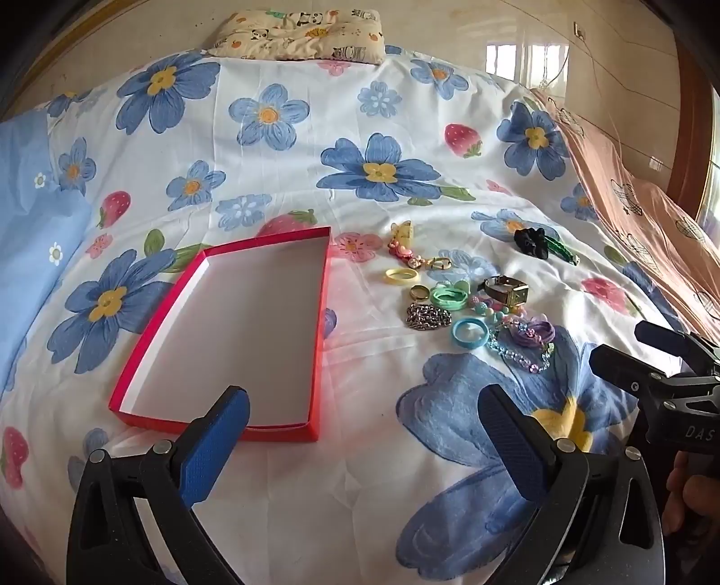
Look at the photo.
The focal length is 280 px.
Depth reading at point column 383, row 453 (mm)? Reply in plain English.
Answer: The depth is 159 mm.
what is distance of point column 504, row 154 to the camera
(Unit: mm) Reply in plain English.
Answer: It's 646 mm away.
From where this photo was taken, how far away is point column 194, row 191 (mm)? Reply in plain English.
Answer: It's about 484 mm away.
